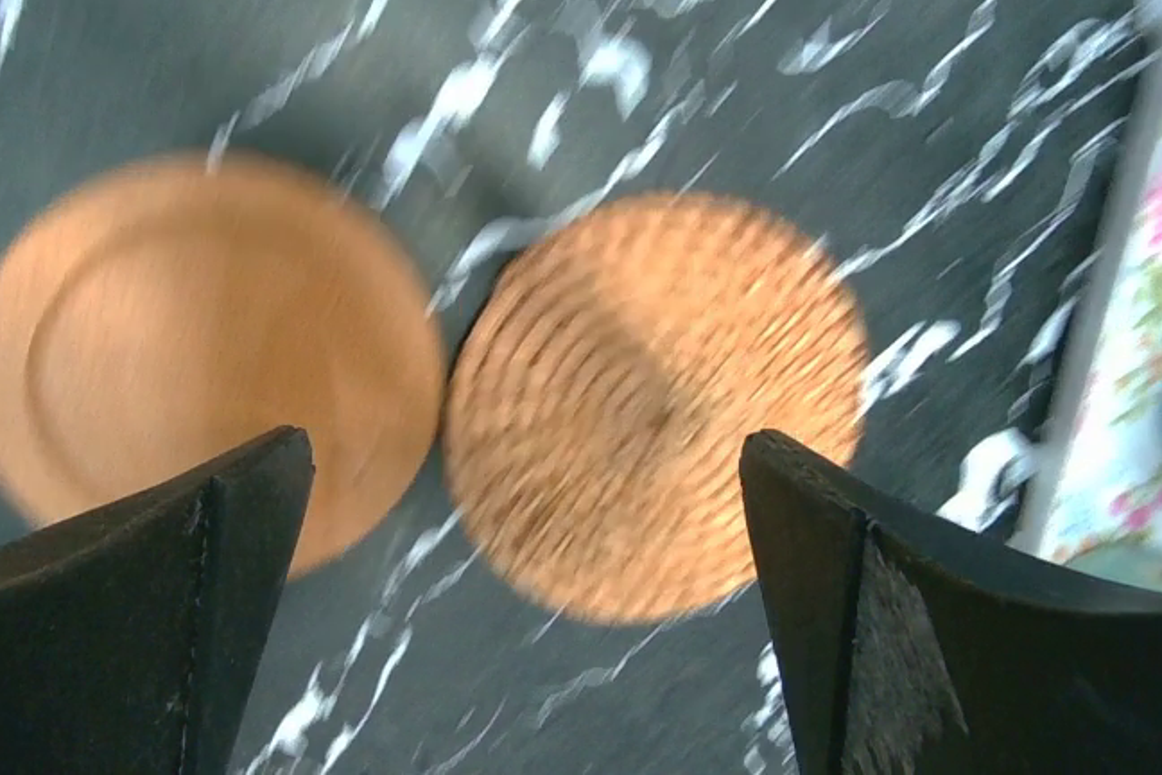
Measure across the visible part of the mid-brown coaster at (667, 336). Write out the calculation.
True span ≈ 10.9 cm
Edge pixels: (508, 577), (787, 223)
Span in the image = √((787 - 508)² + (577 - 223)²) = 451 px
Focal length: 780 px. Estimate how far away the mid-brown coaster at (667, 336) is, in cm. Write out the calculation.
Depth = focal length × true span / span in the image = 780 × 10.9 / 451 = 18.9 cm
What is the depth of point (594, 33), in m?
0.166
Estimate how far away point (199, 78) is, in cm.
14.9
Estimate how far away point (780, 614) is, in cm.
12.4
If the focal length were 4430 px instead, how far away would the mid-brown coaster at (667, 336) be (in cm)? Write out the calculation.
Depth = focal length × true span / span in the image = 4430 × 10.9 / 451 = 107.1 cm
